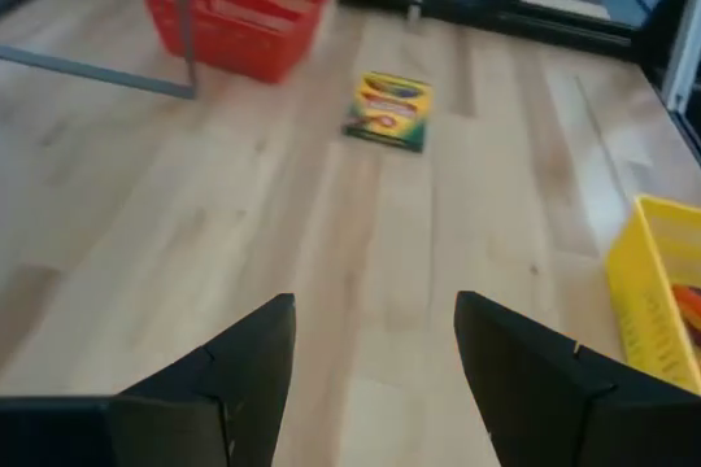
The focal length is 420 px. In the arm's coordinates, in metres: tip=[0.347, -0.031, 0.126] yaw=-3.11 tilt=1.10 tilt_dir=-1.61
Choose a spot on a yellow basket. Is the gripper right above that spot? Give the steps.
Yellow basket: pixel (684, 245)
Spot straight below the gripper: (329, 458)
Offset right in the image ≈ 0.249 m
Offset up in the image ≈ 0.136 m
Image right, in the arm's axes = (cos(yaw), sin(yaw)) = (cos(-3.11), sin(-3.11)) = (-1.000, -0.032)
Image up, in the arm's axes = (-sin(yaw), cos(yaw)) = (0.032, -1.000)
Move = offset right * image right + offset up * image up = 0.249 * (-1.000, -0.032) + 0.136 * (0.032, -1.000) = (-0.245, -0.144) m
Goal = tip + move = (0.347, -0.031) + (-0.245, -0.144) = (0.102, -0.175) m
Distance to move = sqrt((-0.245)^2 + (-0.144)^2) = 0.284 m
Lined up (within 0.02 m)? 0.284 >= 0.02, so no
